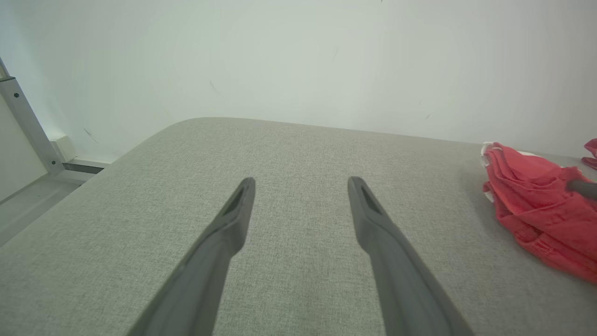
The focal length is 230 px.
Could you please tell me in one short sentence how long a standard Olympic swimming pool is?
A standard Olympic swimming pool is 50 metres long.
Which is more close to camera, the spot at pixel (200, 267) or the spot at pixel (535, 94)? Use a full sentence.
Between the spot at pixel (200, 267) and the spot at pixel (535, 94), the lens is nearest to the spot at pixel (200, 267).
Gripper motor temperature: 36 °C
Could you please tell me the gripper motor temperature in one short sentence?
The gripper motor temperature is 36 °C.
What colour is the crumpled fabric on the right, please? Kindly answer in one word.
Red
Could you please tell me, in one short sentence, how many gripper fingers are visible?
There are two gripper fingers visible.
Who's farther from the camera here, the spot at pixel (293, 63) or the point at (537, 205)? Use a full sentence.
Checking the spot at pixel (293, 63) against the point at (537, 205), the farther from the camera turns out to be the spot at pixel (293, 63).
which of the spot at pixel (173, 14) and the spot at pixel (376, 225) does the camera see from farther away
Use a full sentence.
Between the spot at pixel (173, 14) and the spot at pixel (376, 225), the one lying at greater depth is the spot at pixel (173, 14).
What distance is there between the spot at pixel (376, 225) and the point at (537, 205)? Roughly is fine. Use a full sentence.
Going straight from the spot at pixel (376, 225) to the point at (537, 205) covers 25 cm.
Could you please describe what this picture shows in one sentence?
Two dark gripper fingers reach over a plain grey surface in front of a pale wall, with some crumpled red fabric at the right.
